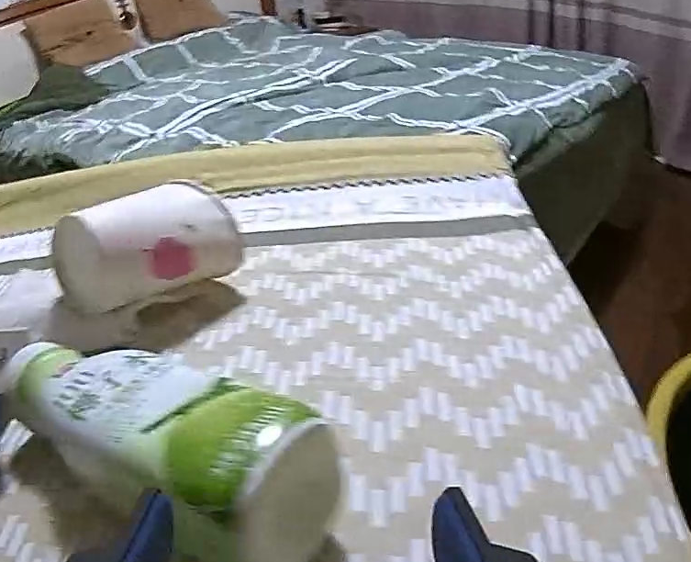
camera-to-bottle at (187, 441) distance (centimetres): 15
lens-to-pixel (5, 248) distance (centimetres): 40
camera-to-pixel (385, 113) distance (centimetres): 120
real distance pixel (162, 336) to the bottle at (187, 441) (centimetres): 15
